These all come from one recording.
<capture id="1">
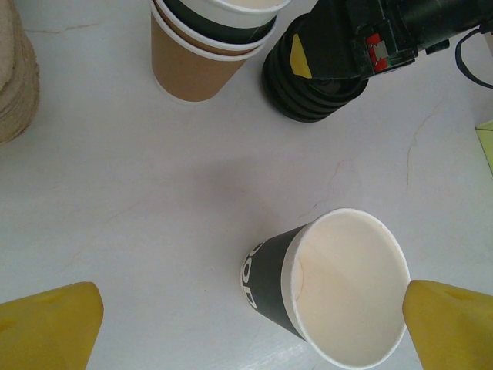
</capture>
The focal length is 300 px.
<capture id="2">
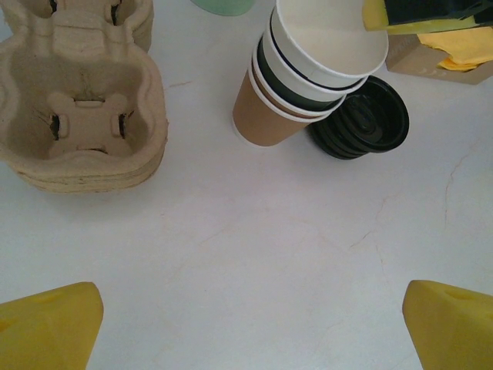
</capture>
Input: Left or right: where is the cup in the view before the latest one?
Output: right
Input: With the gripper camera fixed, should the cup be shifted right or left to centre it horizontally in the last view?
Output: left
